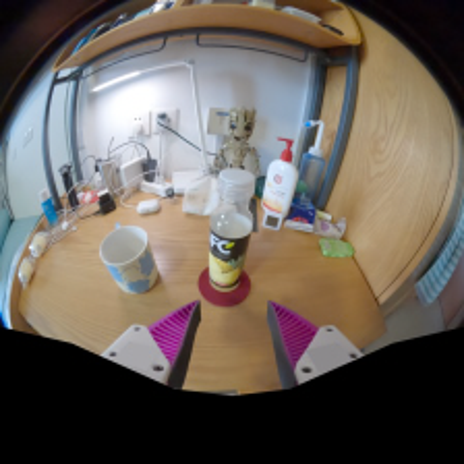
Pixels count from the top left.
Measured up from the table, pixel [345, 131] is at 0.253 m.
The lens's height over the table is 0.255 m.
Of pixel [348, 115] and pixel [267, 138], pixel [267, 138] is lower.
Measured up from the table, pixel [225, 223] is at 0.132 m.
